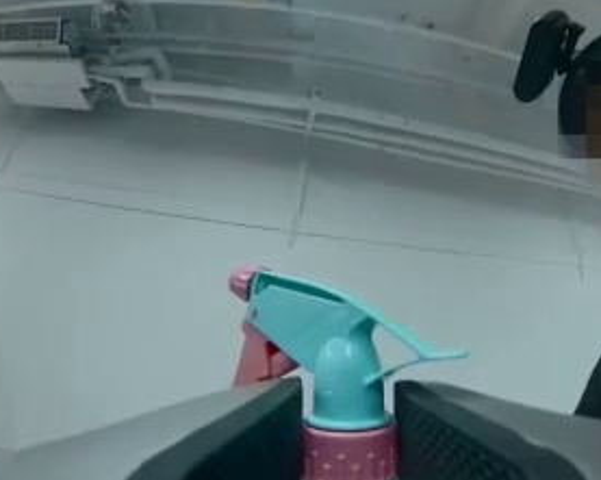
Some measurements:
the camera and the point at <304, 3> more than 1 metre apart?
Answer:
yes
Which lies at a shorter distance from the camera: the point at <116, 55> or the point at <74, 144>?
Answer:
the point at <116, 55>
Quick one: depth of the point at <250, 163>?
Answer:
3.16 metres
Compute the depth of the point at <293, 14> in camera coordinates.
Answer:
2.76 metres
How far away from the viewer does the point at <133, 194> sit?
Answer:
2.97 metres
